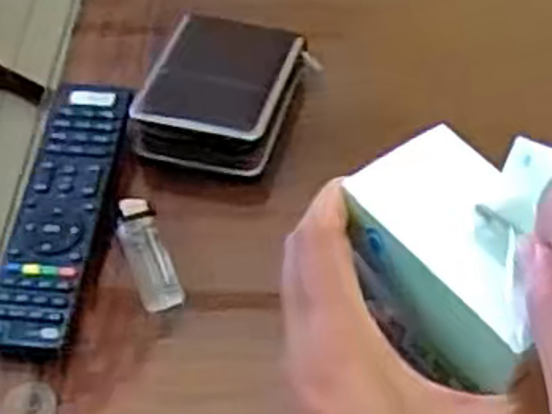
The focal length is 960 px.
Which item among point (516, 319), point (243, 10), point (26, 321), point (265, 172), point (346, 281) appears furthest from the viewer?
point (243, 10)

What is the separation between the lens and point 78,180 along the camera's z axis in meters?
0.54

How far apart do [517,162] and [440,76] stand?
0.54m

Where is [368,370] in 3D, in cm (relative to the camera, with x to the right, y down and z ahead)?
(3.1, 5.5, 31.7)

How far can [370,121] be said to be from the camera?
1091 millimetres

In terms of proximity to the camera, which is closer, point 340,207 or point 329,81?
point 340,207

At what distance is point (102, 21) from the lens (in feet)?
2.23

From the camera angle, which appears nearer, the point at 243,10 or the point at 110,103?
the point at 110,103

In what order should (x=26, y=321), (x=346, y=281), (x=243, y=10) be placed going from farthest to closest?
(x=243, y=10)
(x=26, y=321)
(x=346, y=281)

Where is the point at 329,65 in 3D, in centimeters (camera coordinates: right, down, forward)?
(5.9, -15.6, 106.7)

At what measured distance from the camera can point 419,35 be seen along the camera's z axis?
106.0 cm

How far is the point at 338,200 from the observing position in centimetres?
34.1

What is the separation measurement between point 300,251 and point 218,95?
24.9cm

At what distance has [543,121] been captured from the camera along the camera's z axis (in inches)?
42.50

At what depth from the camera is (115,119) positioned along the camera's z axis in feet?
1.85

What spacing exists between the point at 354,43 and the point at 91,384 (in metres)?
0.66

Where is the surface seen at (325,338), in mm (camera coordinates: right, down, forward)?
(17, 45, 327)

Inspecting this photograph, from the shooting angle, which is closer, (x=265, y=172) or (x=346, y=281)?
(x=346, y=281)

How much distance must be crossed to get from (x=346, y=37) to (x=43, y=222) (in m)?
0.60

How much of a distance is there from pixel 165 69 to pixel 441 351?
12.14 inches

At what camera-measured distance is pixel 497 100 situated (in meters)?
1.08

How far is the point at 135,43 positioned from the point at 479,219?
399 millimetres

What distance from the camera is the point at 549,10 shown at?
1020 millimetres
